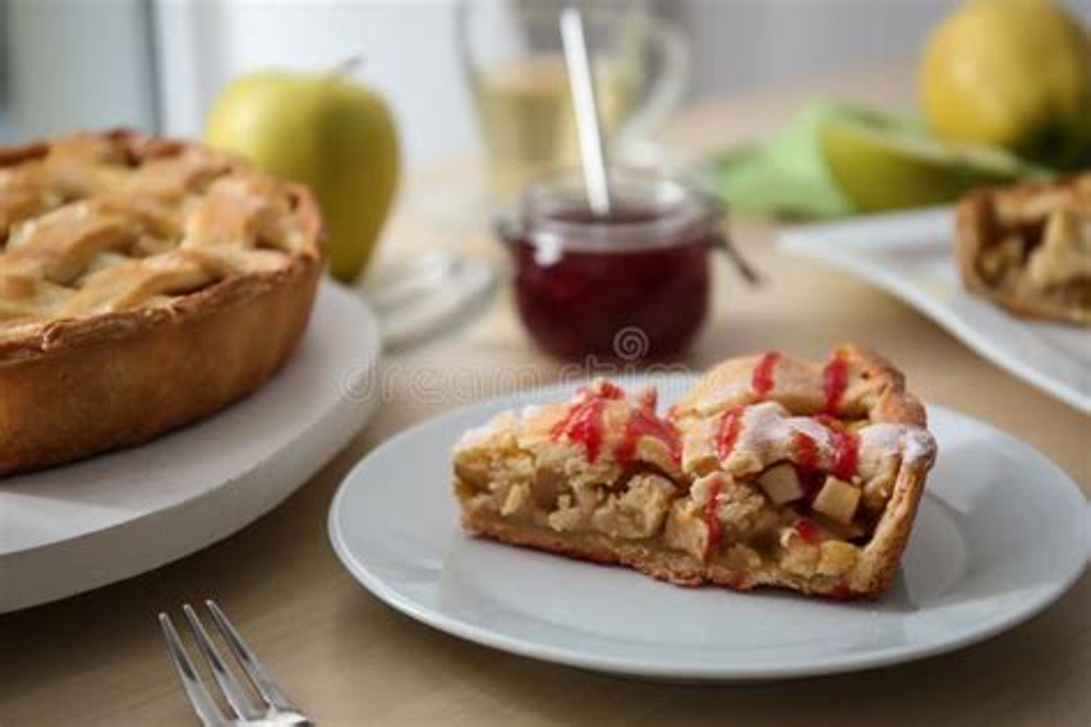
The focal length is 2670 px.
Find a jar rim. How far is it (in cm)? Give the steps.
Pixel: (634, 196)
Edges: (500, 222), (723, 210)
Apparent span = sqrt((723 - 500)^2 + (222 - 210)^2) = 223 px
Real span ≈ 8.0 cm
Distance from the camera = focal length * real span / apparent span = 2670 * 8.0 / 223 = 95.8 cm
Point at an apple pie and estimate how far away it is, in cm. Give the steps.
Pixel: (716, 475)
Edges: (459, 484), (933, 461)
Apparent span = sqrt((933 - 459)^2 + (484 - 461)^2) = 475 px
Real span ≈ 13.4 cm
Distance from the camera = focal length * real span / apparent span = 2670 * 13.4 / 475 = 75.3 cm
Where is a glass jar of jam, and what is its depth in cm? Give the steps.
Pixel: (613, 265)
Edges: (516, 277), (721, 240)
Apparent span = sqrt((721 - 516)^2 + (277 - 240)^2) = 208 px
Real span ≈ 7.3 cm
Distance from the camera = focal length * real span / apparent span = 2670 * 7.3 / 208 = 93.7 cm
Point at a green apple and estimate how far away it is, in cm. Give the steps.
Pixel: (910, 164)
Edges: (825, 155), (1041, 173)
Apparent span = sqrt((1041 - 825)^2 + (173 - 155)^2) = 217 px
Real span ≈ 8.8 cm
Distance from the camera = focal length * real span / apparent span = 2670 * 8.8 / 217 = 108.3 cm
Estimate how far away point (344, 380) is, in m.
0.842
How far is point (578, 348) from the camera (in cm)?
94.6
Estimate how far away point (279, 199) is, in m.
0.897
